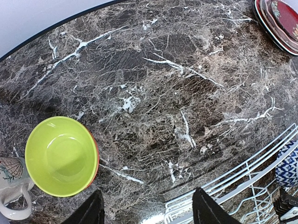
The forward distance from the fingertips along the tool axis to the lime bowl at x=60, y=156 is 0.115 m.
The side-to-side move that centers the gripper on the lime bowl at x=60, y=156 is 0.138 m to the left.
